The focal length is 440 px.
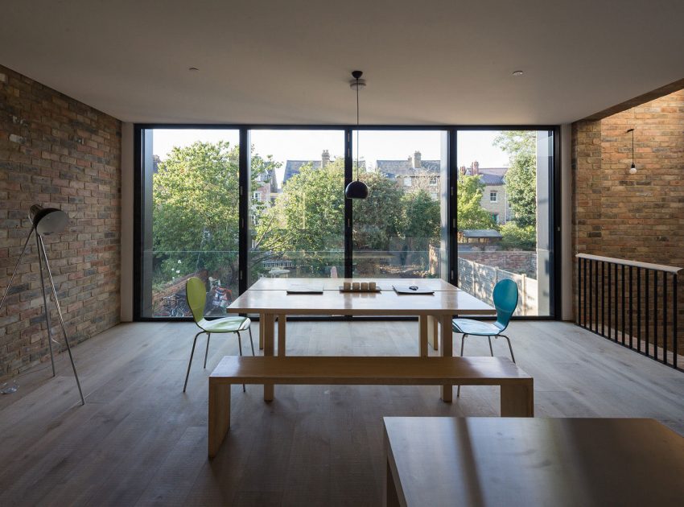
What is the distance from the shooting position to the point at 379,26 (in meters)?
2.91

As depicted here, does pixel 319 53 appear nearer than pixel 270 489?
No

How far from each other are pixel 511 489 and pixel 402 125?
17.3 feet

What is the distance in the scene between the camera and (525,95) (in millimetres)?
4410

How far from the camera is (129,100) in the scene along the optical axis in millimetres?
4594

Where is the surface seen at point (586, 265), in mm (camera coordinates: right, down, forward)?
(3070, 147, 5535)

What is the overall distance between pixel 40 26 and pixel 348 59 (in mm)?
2120

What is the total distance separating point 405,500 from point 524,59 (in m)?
3.55

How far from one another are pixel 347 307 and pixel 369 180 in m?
3.15

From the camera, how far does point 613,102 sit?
4.64m

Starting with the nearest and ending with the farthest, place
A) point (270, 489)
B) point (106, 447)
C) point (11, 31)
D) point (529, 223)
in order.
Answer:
point (270, 489)
point (106, 447)
point (11, 31)
point (529, 223)

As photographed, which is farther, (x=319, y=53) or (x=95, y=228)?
(x=95, y=228)

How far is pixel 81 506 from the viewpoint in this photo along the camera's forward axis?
1979 mm

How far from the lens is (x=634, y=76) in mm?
3859

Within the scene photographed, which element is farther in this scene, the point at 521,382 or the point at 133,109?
the point at 133,109

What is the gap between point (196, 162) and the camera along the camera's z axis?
569 cm

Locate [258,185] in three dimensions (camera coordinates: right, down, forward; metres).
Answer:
(-1.09, -0.89, 5.78)

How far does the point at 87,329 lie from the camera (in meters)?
4.91

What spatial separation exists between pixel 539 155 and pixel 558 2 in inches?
139

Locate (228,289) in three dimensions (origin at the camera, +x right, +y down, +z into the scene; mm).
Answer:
(-1490, 469, 5762)

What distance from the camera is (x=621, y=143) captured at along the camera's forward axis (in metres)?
5.71

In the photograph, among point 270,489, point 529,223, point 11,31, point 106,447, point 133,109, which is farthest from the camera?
point 529,223

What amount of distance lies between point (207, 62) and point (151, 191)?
8.85ft
